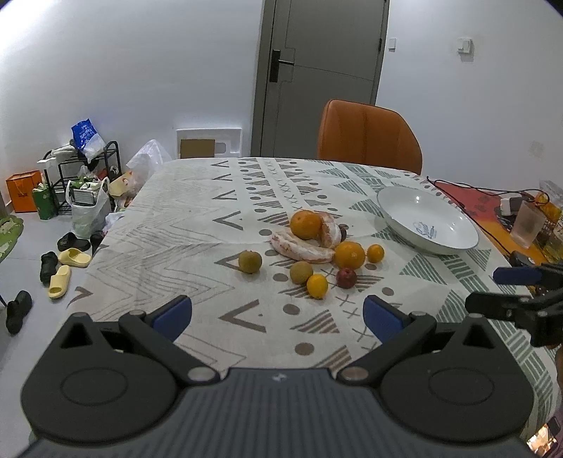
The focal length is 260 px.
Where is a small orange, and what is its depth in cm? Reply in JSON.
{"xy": [348, 253], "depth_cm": 30.5}
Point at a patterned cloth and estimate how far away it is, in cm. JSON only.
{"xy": [180, 237], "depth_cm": 33.3}
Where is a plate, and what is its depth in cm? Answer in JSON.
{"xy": [425, 220], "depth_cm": 44.5}
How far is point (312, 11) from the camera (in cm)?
125.0
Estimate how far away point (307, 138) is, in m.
1.771
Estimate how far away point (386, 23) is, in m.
1.301
